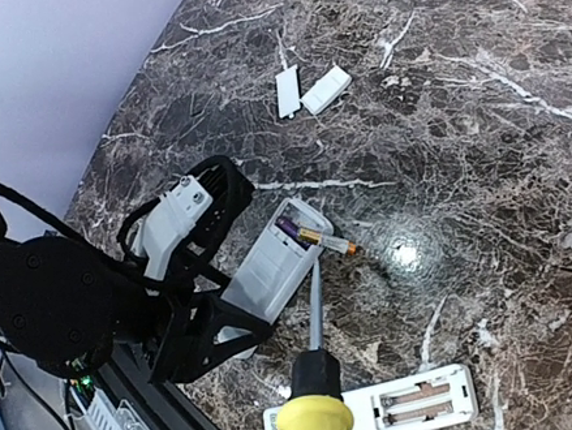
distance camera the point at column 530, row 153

about 26.9 centimeters

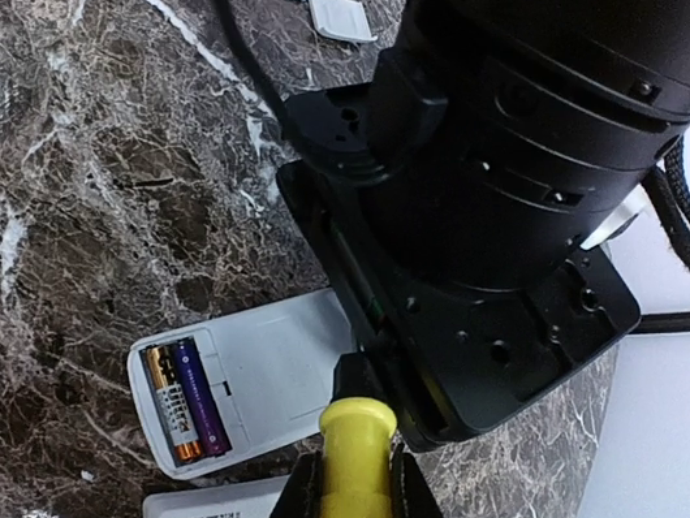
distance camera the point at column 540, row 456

about 41.2 centimeters

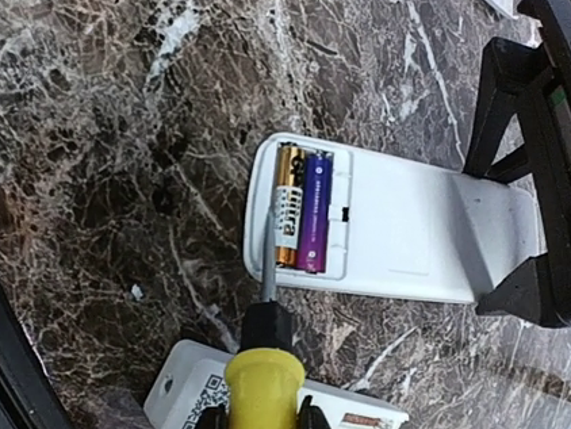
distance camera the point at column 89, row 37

about 12.8 centimeters

